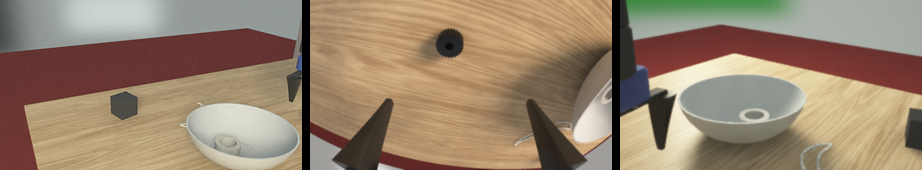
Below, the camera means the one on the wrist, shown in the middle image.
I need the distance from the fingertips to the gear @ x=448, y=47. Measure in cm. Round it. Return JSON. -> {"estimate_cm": 6}
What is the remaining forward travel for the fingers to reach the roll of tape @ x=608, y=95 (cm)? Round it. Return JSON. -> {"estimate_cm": 4}
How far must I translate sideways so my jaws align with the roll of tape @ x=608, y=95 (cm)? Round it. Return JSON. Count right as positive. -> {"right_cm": 25}
